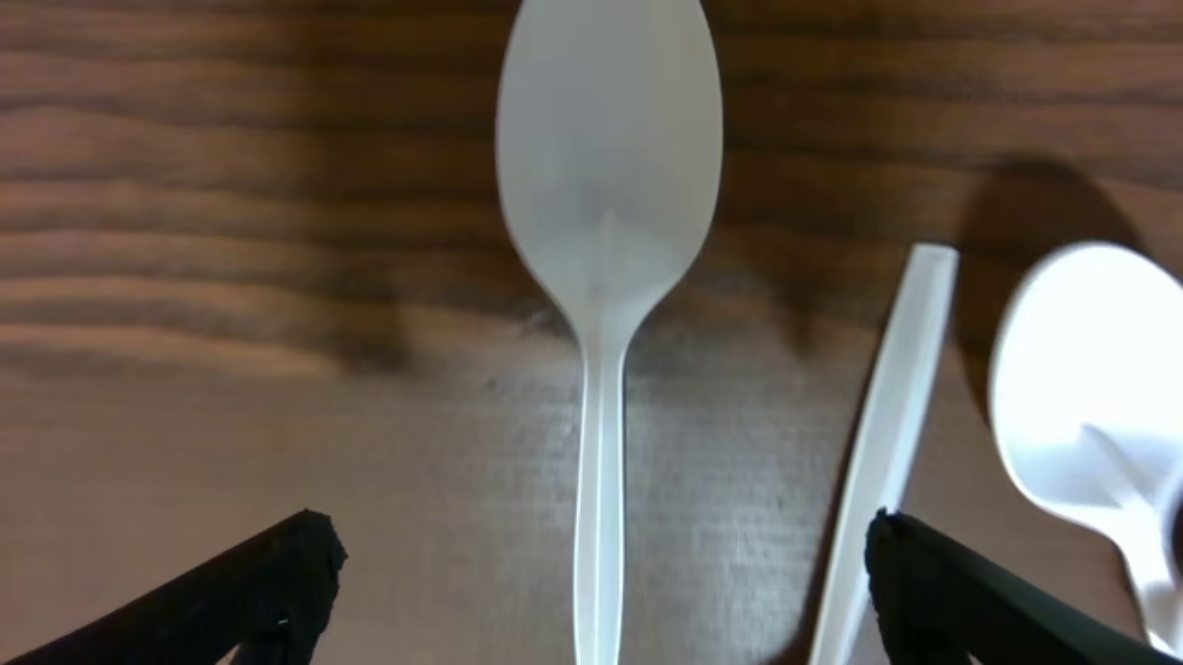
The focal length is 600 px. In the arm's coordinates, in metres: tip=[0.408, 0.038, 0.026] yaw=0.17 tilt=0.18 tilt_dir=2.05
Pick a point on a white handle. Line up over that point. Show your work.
White handle: at (601, 449)
Going straight down, the gripper lands at: (601, 447)
Gap right in the picture ≈ 0.000 m
Gap up in the picture ≈ -0.001 m
Picture right, in the arm's axes = (cos(yaw), sin(yaw)) = (cos(0.17), sin(0.17)) = (0.986, 0.169)
Picture up, in the arm's axes = (-sin(yaw), cos(yaw)) = (-0.169, 0.986)
Move = gap right × picture right + gap up × picture up = 0.000 × (0.986, 0.169) + (-0.001) × (-0.169, 0.986) = (0.000, -0.001) m
New position = tip + move = (0.408, 0.038) + (0.000, -0.001) = (0.408, 0.037) m
Length of the move = √(0.000² + (-0.001)²) = 0.001 m
Lined up before moving (within 0.02 m)? 0.001 < 0.02, so yes
